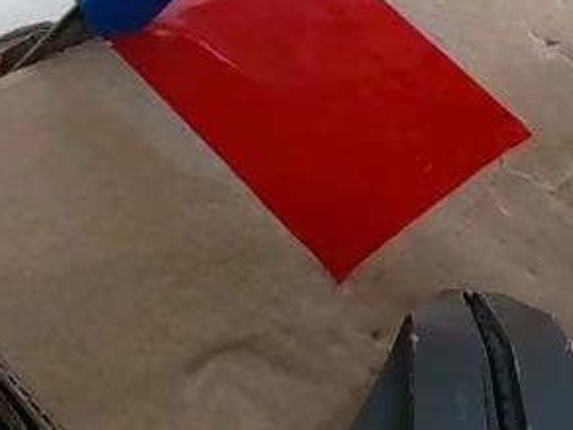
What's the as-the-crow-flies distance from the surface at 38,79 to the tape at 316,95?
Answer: about 40 mm
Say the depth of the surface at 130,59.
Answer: about 121 mm
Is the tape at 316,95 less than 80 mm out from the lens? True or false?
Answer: false
